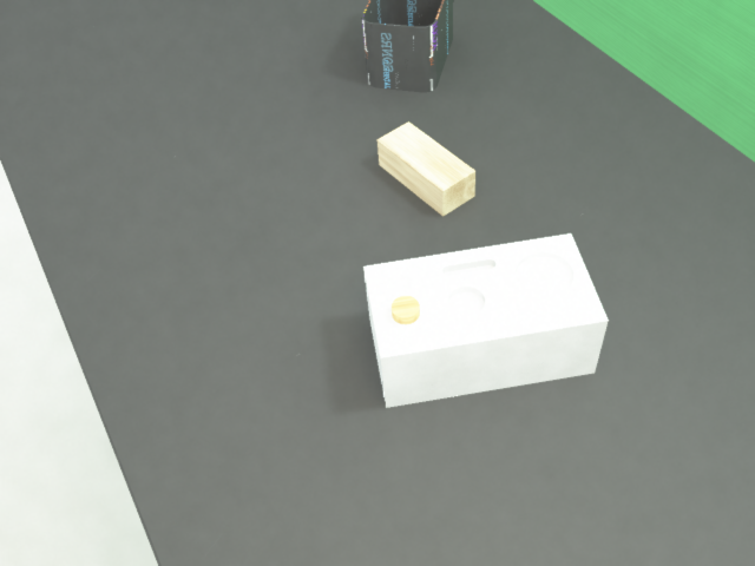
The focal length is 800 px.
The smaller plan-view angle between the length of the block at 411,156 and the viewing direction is 34 degrees.
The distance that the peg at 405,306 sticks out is 8 mm.
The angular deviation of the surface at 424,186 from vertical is 0 degrees.
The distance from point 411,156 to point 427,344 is 225 mm.
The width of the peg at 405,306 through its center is 20 mm.
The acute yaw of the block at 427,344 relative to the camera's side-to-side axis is 9 degrees.
